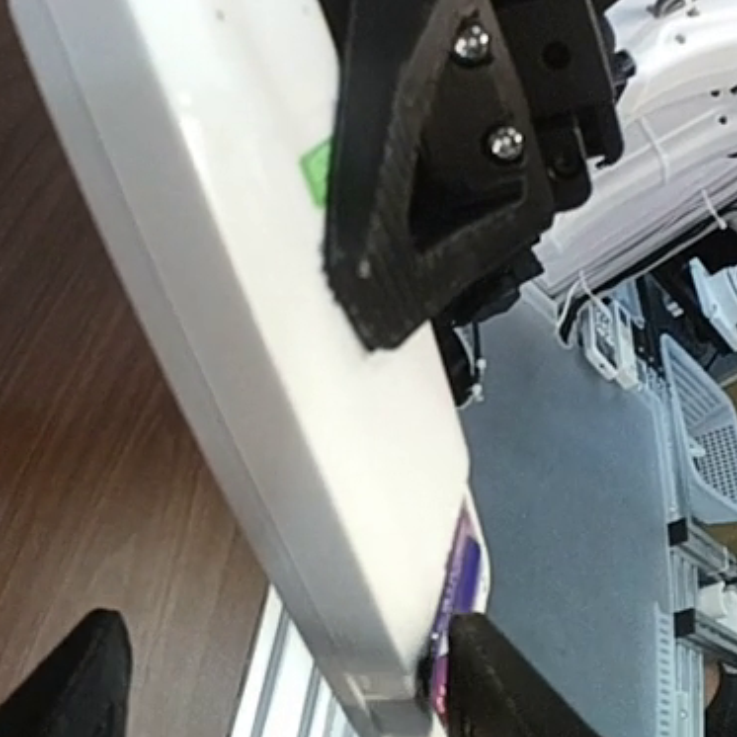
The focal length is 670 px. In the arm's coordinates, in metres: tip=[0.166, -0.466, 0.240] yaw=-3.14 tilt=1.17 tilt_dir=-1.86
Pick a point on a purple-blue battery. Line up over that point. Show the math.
Purple-blue battery: at (465, 568)
Spot straight below the gripper: (286, 645)
Offset right in the picture: about 0.033 m
Offset up in the picture: about 0.015 m
Picture right, in the arm's axes = (cos(yaw), sin(yaw)) = (cos(-3.14), sin(-3.14)) = (-1.000, -0.002)
Picture up, in the arm's axes = (-sin(yaw), cos(yaw)) = (0.002, -1.000)
Move = offset right * picture right + offset up * picture up = 0.033 * (-1.000, -0.002) + 0.015 * (0.002, -1.000) = (-0.033, -0.015) m
New position = tip + move = (0.166, -0.466) + (-0.033, -0.015) = (0.133, -0.481) m
Distance to move = sqrt((-0.033)^2 + (-0.015)^2) = 0.036 m
Lined up before the move (within 0.02 m)? 0.036 >= 0.02, so no
